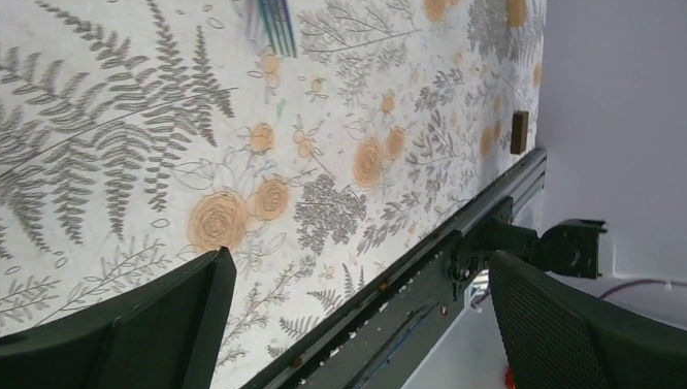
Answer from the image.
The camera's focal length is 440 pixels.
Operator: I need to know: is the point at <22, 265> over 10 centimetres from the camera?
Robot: yes
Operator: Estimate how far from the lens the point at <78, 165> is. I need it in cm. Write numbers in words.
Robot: nineteen centimetres
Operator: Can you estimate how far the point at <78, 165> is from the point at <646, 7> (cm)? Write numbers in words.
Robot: seventy-nine centimetres
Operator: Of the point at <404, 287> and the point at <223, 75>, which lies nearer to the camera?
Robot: the point at <223, 75>
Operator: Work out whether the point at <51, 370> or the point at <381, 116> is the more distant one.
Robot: the point at <381, 116>
